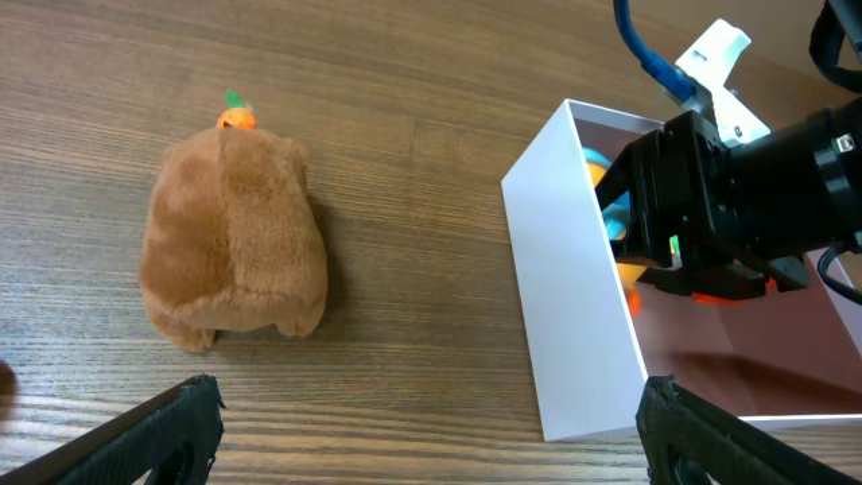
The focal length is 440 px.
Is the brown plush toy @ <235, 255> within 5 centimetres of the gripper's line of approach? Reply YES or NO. NO.
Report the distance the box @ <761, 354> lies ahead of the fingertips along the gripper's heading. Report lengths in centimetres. Looks like 16.9 centimetres.
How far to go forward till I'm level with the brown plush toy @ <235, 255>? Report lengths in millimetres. Roughly 83 millimetres.
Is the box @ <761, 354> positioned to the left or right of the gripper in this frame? For the box @ <761, 354>, it's right.
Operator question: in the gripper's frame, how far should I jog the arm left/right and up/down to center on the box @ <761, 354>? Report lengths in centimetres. You'd move 23.4 centimetres to the right and 13.3 centimetres down.
